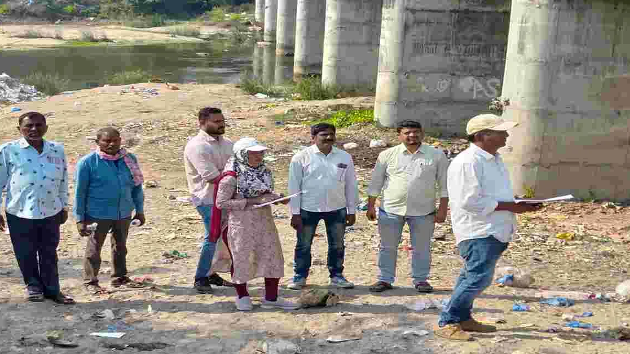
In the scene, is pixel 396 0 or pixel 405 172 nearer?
pixel 405 172

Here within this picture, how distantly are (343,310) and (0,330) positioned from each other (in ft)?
7.89

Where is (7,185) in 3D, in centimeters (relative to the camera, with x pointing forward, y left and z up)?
(654, 226, -6)

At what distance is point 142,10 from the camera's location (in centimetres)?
5786

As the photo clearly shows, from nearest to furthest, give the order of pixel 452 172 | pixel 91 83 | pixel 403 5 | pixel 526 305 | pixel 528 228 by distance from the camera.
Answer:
pixel 452 172 < pixel 526 305 < pixel 528 228 < pixel 403 5 < pixel 91 83

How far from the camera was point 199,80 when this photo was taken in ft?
94.1

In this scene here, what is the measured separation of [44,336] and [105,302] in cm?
82

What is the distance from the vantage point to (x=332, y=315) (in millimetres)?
6422

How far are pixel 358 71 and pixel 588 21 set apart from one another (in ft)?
44.6

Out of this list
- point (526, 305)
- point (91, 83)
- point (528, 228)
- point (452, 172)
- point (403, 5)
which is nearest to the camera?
point (452, 172)

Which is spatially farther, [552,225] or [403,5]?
[403,5]

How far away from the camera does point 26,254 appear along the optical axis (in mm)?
6571

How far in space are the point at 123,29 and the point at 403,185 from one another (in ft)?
145

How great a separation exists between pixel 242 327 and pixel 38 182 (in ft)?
6.00

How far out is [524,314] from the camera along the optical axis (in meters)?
6.44

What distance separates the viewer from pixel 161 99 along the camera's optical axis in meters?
20.9

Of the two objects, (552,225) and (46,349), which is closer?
(46,349)

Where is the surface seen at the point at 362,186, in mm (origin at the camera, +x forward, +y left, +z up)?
(12168, -651, -131)

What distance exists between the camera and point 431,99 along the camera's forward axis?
55.6 feet

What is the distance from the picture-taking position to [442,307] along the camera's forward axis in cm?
659

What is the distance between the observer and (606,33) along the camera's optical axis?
36.1 ft

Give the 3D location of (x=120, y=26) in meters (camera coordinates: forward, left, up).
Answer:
(52.35, 11.42, 8.88)

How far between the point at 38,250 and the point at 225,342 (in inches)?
67.9
